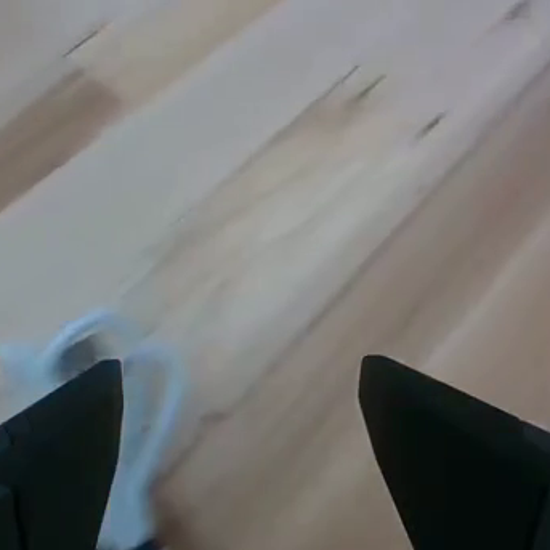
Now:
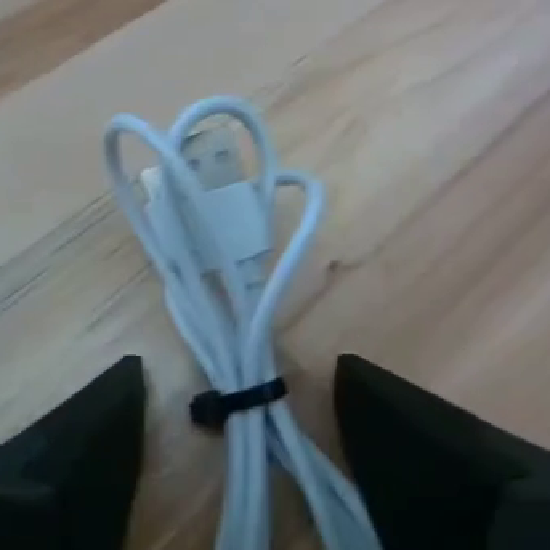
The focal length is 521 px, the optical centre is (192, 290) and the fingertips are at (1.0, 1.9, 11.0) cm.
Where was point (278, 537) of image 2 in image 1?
out of view
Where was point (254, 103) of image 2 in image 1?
[135, 269]
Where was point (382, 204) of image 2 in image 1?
[246, 357]
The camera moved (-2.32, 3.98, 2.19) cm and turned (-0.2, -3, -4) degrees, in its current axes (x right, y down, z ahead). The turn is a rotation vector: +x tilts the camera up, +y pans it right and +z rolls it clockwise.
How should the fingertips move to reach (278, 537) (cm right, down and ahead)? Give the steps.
Same point in image 1: out of view, so can't triangulate
Depth by eye ≈ 9.2 cm
Right of the camera = (x − centre x) × depth / focal length = (278 − 192) × 9.2 / 521 = 1.5 cm
Down from the camera = (y − centre y) × depth / focal length = (537 − 290) × 9.2 / 521 = 4.4 cm
Offset = (right, down, depth) − fingertips = (1.5, 4.4, 9.2) − (1.0, 1.9, 11.0) = (0.5, 2.5, -1.8) cm
Between the fingers? maybe
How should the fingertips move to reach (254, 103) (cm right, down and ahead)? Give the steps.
Same point in image 1: (135, 269)
Lens distortion: small
With the camera's turn undone = (135, 269) rotated by (0.2, 3, 4) degrees = (164, 264)
Shift in y = 264 − 103 = 161 px
Pixels from centre = 264 − 290 = -26 px
Depth = (focal length × move down − pixels from centre × move ahead) / shift = (521 × 3.98 − (-26) × 2.19) / 161 = (2073.58 − (-56.94)) / 161 = 2130.52 / 161 = 13.2 cm
Right of the camera = (x − centre x) × depth / focal length = (254 − 192) × 13.2 / 521 = 1.6 cm
Down from the camera = (y − centre y) × depth / focal length = (103 − 290) × 13.2 / 521 = -4.7 cm
Offset = (right, down, depth) − fingertips = (1.6, -4.7, 13.2) − (1.0, 1.9, 11.0) = (0.6, -6.6, 2.2) cm
Between the fingers? no
